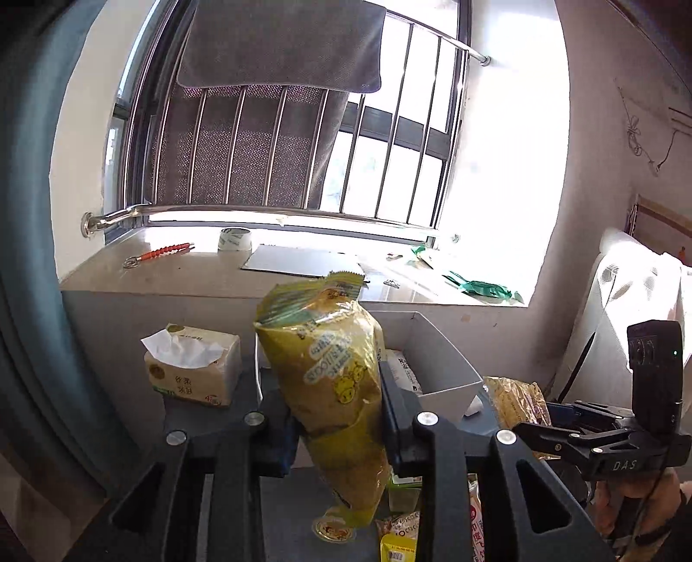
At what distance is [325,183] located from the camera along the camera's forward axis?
32.49 inches

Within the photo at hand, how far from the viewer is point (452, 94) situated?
2.696ft

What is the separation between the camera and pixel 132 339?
15.23 inches

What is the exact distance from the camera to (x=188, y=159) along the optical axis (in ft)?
2.12

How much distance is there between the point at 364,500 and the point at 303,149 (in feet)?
2.84

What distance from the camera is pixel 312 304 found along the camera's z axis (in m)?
0.09

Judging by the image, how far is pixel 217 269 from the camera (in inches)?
20.34

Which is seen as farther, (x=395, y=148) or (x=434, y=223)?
(x=434, y=223)

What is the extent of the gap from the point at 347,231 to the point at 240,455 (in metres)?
1.02

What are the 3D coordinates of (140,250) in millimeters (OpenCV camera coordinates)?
(-531, -130, 548)

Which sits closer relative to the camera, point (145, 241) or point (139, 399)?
point (139, 399)

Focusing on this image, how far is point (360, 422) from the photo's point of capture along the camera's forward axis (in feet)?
0.27

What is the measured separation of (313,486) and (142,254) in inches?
24.91

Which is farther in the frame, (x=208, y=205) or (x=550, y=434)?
(x=208, y=205)

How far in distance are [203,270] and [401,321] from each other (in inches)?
16.24

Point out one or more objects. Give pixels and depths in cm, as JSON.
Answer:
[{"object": "tape roll", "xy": [235, 240], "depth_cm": 63.2}, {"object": "tissue pack", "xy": [192, 371], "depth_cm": 31.0}, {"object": "white box", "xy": [437, 359], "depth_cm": 42.2}, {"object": "yellow chip bag", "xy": [333, 381], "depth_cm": 7.8}]

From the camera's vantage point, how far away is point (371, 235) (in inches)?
41.71

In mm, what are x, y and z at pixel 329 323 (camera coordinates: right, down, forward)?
(-4, 8, 86)
